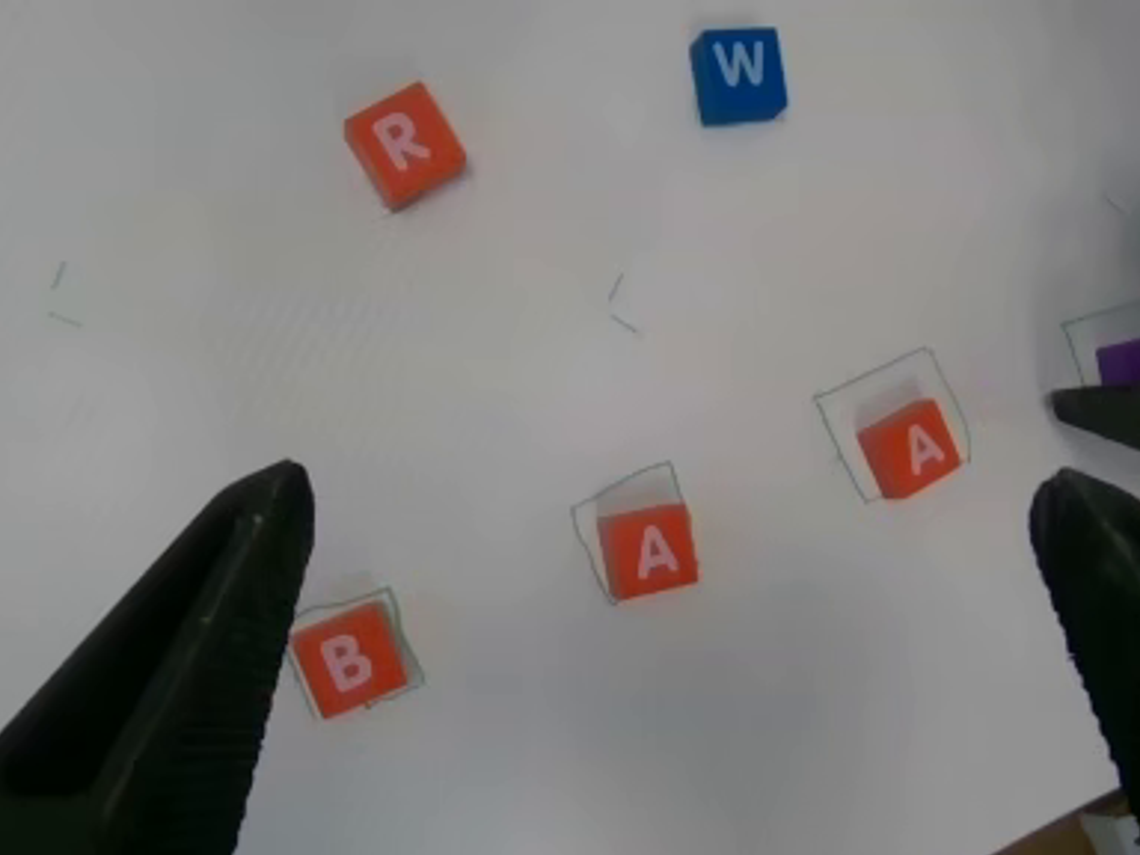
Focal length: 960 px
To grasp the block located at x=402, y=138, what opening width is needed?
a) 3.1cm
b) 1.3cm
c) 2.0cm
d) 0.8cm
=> a
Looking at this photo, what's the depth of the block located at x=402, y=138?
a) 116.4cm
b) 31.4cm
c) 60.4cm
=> b
